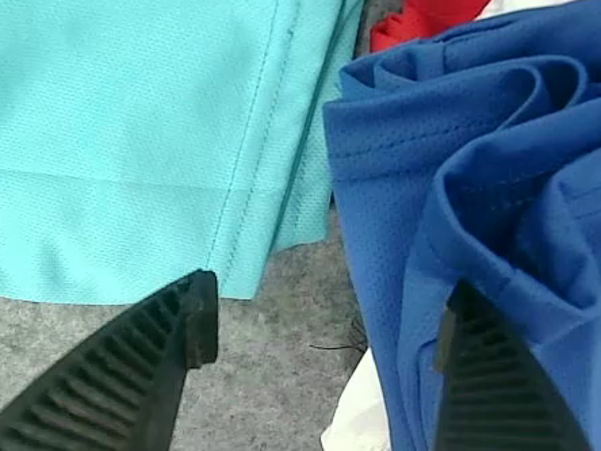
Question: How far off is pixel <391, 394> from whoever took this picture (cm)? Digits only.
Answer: 15.0

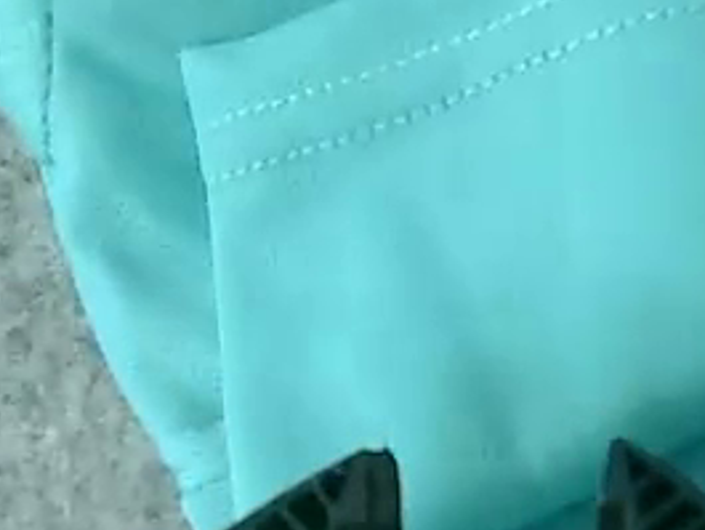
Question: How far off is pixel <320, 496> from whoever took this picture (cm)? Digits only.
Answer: 12.1

